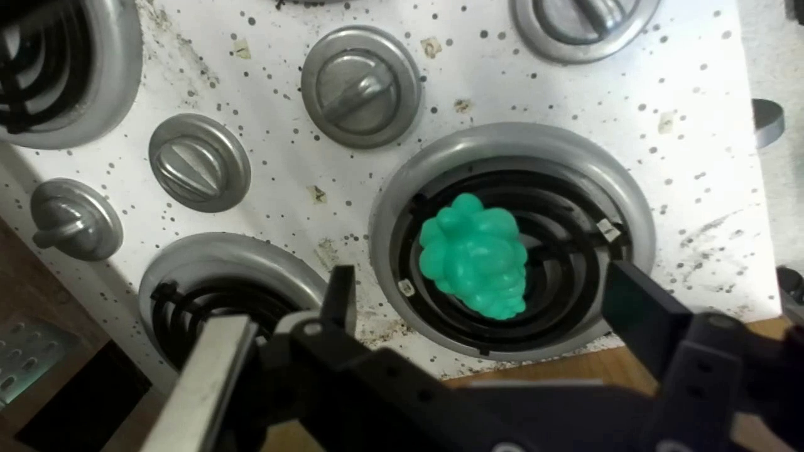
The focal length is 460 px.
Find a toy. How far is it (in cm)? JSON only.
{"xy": [475, 257], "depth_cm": 16.7}
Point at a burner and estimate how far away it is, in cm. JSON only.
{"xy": [512, 139], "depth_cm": 19.7}
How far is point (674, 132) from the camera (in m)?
0.190
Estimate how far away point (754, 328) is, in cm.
22.0
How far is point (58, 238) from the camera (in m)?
0.255
